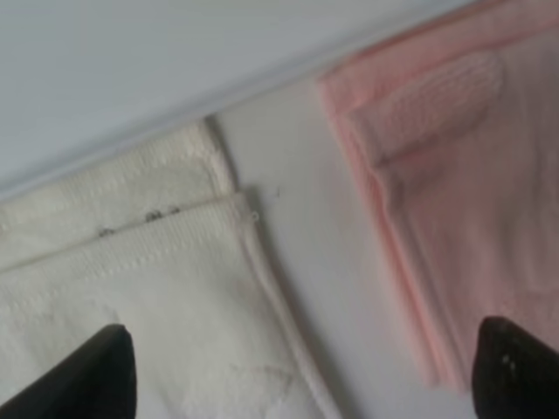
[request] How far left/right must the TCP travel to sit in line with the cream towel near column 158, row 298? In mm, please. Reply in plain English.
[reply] The horizontal offset in the image from the tool tip to the cream towel near column 158, row 298 is 45 millimetres to the left.
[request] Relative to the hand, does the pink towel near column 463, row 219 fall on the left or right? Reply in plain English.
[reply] Aligning the TCP with the pink towel near column 463, row 219 requires a shift to the right.
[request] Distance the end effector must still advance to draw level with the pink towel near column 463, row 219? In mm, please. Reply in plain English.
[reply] Counting only the direction the gripper points, the pink towel near column 463, row 219 is ahead of the jaw tips by 63 millimetres.
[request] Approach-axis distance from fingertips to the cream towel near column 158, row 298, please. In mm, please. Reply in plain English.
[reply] Along where the gripper points, the separation between its tips and the cream towel near column 158, row 298 is 50 millimetres.
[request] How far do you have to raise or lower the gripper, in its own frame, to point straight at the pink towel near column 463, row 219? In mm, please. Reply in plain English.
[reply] The vertical component of the pink towel near column 463, row 219's offset from the gripper axis, in the wrist image, is 3 millimetres up.
